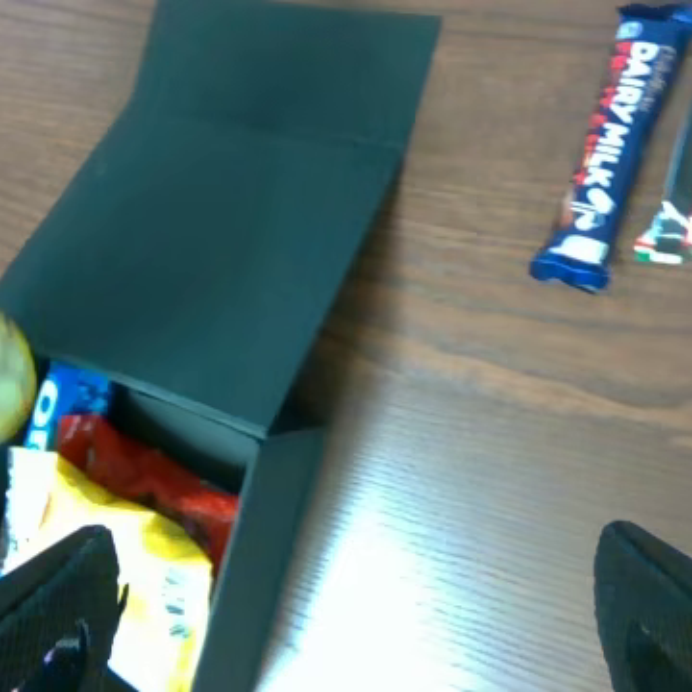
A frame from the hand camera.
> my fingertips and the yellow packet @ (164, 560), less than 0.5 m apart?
Yes.
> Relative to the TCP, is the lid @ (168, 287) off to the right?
No.
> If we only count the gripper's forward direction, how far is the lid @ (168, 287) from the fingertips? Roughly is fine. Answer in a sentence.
The axial distance from the jaws to the lid @ (168, 287) is 25 cm.
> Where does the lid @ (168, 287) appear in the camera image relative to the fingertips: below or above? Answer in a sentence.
In the camera image, the lid @ (168, 287) is above the fingertips.
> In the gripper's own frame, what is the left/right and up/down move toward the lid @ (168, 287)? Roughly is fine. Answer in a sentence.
To line the gripper up with the lid @ (168, 287) in its own frame, it should move 10 cm left and 4 cm down.
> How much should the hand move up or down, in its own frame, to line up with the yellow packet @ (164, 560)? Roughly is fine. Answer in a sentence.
In gripper coordinates, the vertical correction needed to align with the yellow packet @ (164, 560) is 16 cm down.
